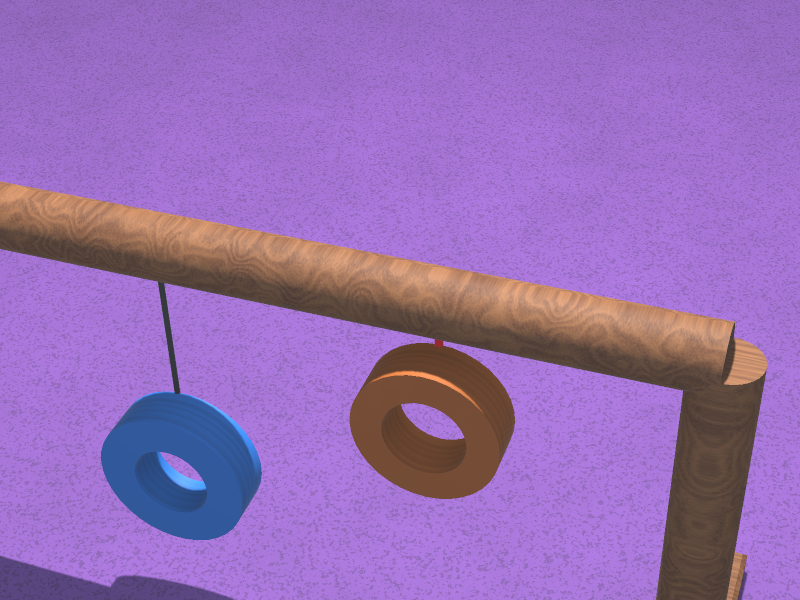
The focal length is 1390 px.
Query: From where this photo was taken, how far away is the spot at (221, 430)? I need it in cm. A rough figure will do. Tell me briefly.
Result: Roughly 54 centimetres.
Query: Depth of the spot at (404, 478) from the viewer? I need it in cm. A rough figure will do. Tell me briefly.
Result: Somewhere near 51 centimetres.
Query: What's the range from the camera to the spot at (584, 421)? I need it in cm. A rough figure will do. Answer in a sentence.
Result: That's 69 centimetres.
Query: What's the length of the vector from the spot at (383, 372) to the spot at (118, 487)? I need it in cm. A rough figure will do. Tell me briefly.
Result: Somewhere around 15 centimetres.
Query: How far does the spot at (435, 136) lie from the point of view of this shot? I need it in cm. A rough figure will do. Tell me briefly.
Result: 93 centimetres from the camera.
